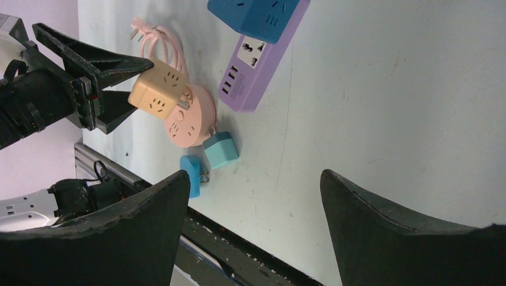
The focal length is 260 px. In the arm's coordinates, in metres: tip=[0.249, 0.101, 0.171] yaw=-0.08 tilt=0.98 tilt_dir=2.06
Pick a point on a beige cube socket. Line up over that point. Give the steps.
Beige cube socket: pixel (160, 83)
Spot straight below the gripper: (351, 146)
Error right in the image ~ -0.220 m
Error up in the image ~ 0.076 m
Image right, in the arm's axes = (cos(yaw), sin(yaw)) = (cos(-0.08), sin(-0.08)) = (0.997, -0.080)
Image up, in the arm's axes = (-sin(yaw), cos(yaw)) = (0.080, 0.997)
Move = error right * image right + error up * image up = -0.220 * (0.997, -0.080) + 0.076 * (0.080, 0.997) = (-0.213, 0.093) m
Goal = tip + move = (0.249, 0.101) + (-0.213, 0.093) = (0.036, 0.194) m
Distance to move = sqrt((-0.213)**2 + 0.093**2) = 0.232 m
Lined up before moving (within 0.02 m)? 0.232 >= 0.02, so no
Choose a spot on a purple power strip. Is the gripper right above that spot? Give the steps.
Purple power strip: pixel (244, 81)
Spot straight below the gripper: (351, 146)
Error right in the image ~ -0.121 m
Error up in the image ~ 0.075 m
Image right, in the arm's axes = (cos(yaw), sin(yaw)) = (cos(-0.08), sin(-0.08)) = (0.997, -0.080)
Image up, in the arm's axes = (-sin(yaw), cos(yaw)) = (0.080, 0.997)
Move = error right * image right + error up * image up = -0.121 * (0.997, -0.080) + 0.075 * (0.080, 0.997) = (-0.115, 0.084) m
Goal = tip + move = (0.249, 0.101) + (-0.115, 0.084) = (0.134, 0.185) m
Distance to move = sqrt((-0.115)**2 + 0.084**2) = 0.142 m
Lined up (within 0.02 m)? 0.142 >= 0.02, so no
